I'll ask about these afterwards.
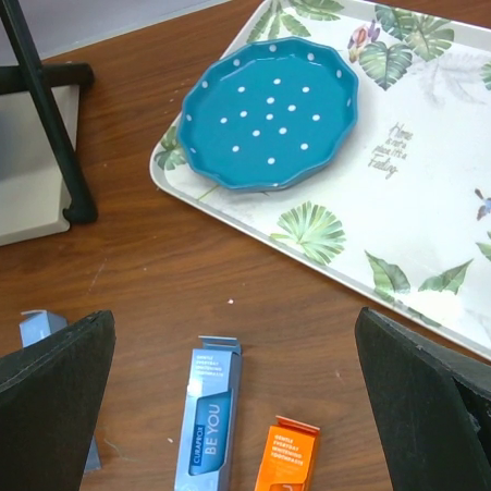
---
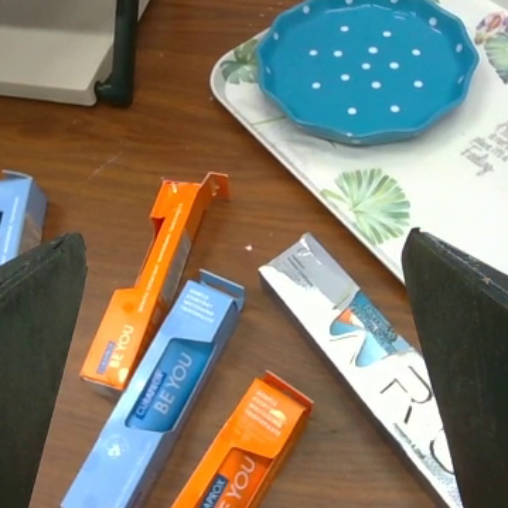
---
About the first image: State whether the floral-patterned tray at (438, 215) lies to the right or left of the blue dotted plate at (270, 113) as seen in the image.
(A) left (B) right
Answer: (B) right
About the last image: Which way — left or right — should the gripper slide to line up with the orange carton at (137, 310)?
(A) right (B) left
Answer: (B) left
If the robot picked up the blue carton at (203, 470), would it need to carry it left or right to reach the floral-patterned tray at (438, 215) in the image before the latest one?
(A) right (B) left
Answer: (A) right
